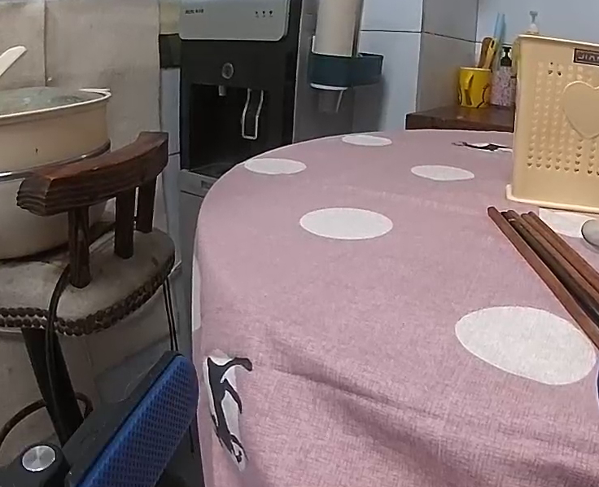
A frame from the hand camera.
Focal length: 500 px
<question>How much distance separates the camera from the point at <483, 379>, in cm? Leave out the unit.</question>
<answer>19.6</answer>
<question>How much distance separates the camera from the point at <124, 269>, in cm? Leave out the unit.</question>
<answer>57.2</answer>
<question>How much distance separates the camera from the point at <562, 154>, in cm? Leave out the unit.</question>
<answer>39.6</answer>
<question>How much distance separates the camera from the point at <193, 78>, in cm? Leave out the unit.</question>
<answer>108.1</answer>
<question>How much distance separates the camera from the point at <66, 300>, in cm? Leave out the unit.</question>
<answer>50.7</answer>
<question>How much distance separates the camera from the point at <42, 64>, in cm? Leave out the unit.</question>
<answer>83.9</answer>
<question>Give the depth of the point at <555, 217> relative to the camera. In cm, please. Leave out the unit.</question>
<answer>39.1</answer>
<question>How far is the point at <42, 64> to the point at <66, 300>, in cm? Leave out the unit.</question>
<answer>57.5</answer>
